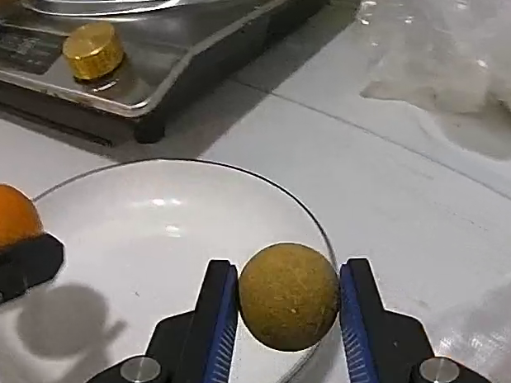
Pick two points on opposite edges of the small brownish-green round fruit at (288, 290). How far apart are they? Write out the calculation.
True size ~ 2.6 cm
Opposite edges: (287, 242), (291, 352)
Size in the image = sqrt((291 - 287)**2 + (352 - 242)**2) = 110 px
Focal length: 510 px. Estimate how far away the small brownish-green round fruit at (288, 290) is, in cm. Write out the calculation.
Depth = focal length * true size / size in the image = 510 * 2.6 / 110 = 12.1 cm
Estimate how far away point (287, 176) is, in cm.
34.1
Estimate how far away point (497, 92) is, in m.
0.39
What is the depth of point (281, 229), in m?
0.26
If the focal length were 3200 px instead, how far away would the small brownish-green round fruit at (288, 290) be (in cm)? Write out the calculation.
Depth = focal length * true size / size in the image = 3200 * 2.6 / 110 = 75.6 cm
